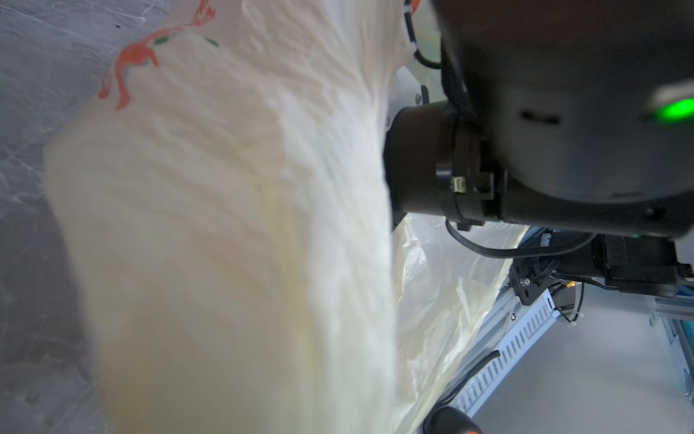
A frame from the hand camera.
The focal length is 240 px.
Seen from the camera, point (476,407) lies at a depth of 299 mm.
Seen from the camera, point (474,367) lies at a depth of 301 mm.
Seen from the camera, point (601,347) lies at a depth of 421 mm.
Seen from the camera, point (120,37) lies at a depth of 207 mm.
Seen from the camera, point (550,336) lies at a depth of 374 mm.
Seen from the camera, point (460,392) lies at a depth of 287 mm.
